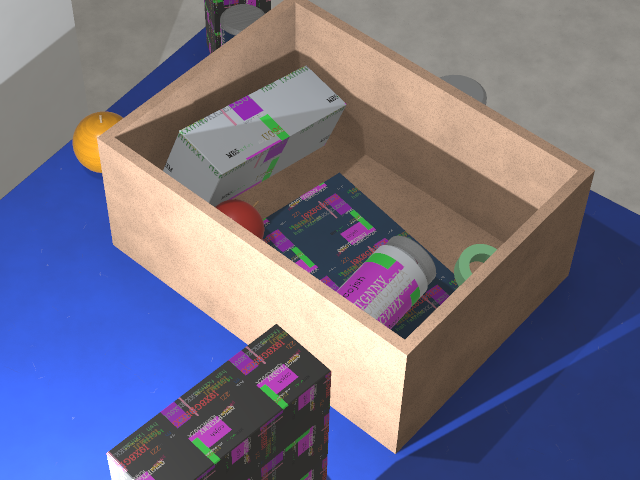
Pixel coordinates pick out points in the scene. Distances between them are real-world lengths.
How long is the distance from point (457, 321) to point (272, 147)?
0.302 metres

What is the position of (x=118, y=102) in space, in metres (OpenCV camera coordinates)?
(-0.242, -0.165, 1.675)

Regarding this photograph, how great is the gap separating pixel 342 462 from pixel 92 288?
34.0cm

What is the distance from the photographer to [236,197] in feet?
5.177

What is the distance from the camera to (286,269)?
130.1cm

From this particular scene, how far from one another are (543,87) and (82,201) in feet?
4.145

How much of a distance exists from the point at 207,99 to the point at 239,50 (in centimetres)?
6.3

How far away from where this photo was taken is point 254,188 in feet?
5.208

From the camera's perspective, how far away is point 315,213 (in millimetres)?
1533

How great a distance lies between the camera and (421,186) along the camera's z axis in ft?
5.203

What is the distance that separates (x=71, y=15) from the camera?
6.759 feet

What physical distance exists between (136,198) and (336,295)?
0.869 feet

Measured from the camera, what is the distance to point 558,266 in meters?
1.471

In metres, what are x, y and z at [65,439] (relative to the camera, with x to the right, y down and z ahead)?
(-0.251, 0.197, 1.376)

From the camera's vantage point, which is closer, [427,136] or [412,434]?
[412,434]

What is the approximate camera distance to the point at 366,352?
4.229 feet

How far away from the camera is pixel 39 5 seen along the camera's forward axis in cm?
198.6

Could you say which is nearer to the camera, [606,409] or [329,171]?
[606,409]

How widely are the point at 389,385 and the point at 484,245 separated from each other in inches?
9.56

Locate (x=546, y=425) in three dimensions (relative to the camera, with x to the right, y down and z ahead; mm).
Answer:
(227, 186, 1397)

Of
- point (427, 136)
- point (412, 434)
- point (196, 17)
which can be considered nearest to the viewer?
point (412, 434)

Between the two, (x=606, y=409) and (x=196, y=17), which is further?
(x=196, y=17)

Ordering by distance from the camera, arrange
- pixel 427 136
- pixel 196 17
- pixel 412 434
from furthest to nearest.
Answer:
pixel 196 17
pixel 427 136
pixel 412 434
